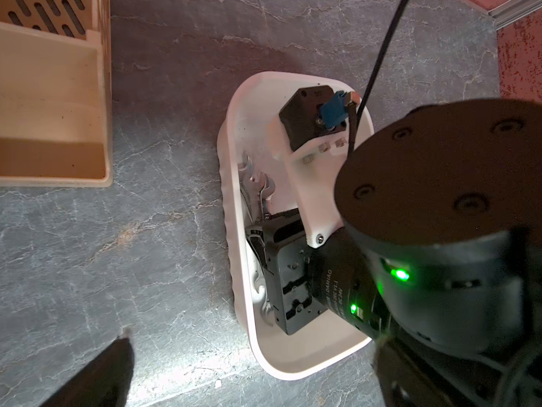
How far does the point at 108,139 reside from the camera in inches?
6.23

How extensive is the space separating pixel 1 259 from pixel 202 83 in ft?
0.700

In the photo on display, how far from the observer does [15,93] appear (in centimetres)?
16.8

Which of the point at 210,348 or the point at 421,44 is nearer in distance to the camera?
the point at 210,348

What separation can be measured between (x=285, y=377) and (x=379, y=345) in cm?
14.5

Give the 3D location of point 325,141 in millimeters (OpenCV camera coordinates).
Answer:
(34, -37, 166)

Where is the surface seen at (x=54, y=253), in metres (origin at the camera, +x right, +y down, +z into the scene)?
(-0.170, 0.037, 0.188)

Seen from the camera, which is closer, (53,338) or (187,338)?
(53,338)

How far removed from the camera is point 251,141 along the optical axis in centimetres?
27.5

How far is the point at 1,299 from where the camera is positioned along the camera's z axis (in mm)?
171

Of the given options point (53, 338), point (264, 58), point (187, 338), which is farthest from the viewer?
point (264, 58)

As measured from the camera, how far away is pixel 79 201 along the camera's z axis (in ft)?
0.647

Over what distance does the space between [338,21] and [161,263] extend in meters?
0.359

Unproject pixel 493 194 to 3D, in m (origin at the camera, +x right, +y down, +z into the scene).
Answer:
(0.056, -0.002, 0.068)

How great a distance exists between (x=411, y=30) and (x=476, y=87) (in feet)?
0.674

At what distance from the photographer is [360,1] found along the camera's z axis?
37.0cm

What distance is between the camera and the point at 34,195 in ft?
0.601

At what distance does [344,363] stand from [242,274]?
8.88 inches

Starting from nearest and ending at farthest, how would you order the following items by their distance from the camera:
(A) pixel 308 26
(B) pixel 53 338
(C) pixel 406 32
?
(B) pixel 53 338 < (A) pixel 308 26 < (C) pixel 406 32

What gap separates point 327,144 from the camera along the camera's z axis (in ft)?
0.549

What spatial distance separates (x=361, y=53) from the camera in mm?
368

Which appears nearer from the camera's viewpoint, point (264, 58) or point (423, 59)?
point (264, 58)
